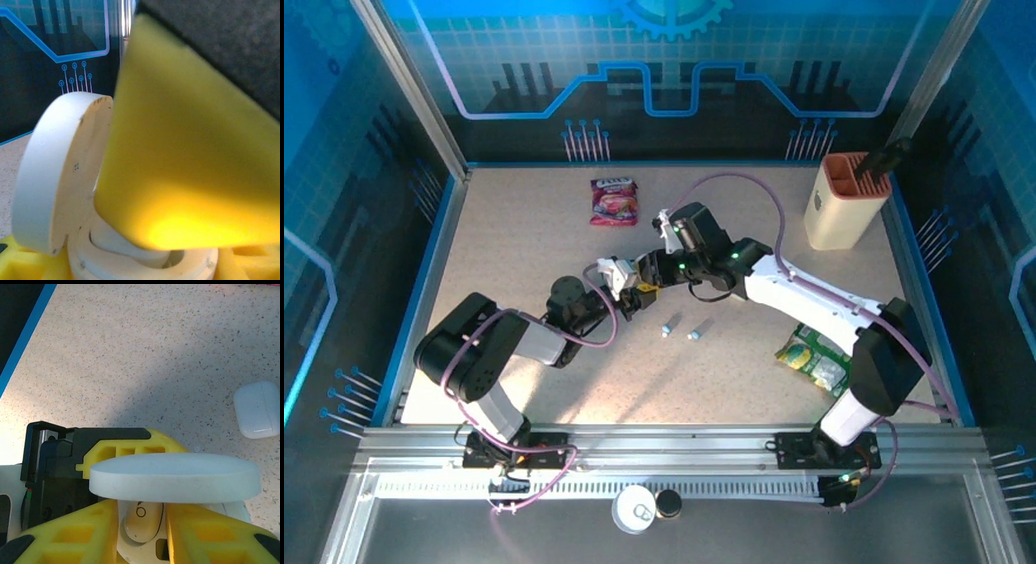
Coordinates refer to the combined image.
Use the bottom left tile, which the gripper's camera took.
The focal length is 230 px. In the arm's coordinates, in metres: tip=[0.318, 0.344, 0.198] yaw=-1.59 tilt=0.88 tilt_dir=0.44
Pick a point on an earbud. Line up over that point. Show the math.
Earbud: at (139, 522)
Where the gripper would land: (144, 510)
Error right in the image ≈ -0.003 m
Error up in the image ≈ -0.005 m
Image right, in the arm's axes = (cos(yaw), sin(yaw)) = (cos(-1.59), sin(-1.59)) = (-0.019, -1.000)
Image up, in the arm's axes = (-sin(yaw), cos(yaw)) = (1.000, -0.019)
Move = error right × image right + error up × image up = -0.003 × (-0.019, -1.000) + (-0.005) × (1.000, -0.019) = (-0.005, 0.003) m
New position = tip + move = (0.318, 0.344) + (-0.005, 0.003) = (0.313, 0.347) m
Distance to move = √((-0.005)² + 0.003²) = 0.006 m
Lined up already (within 0.02 m)? 0.006 < 0.02, so yes
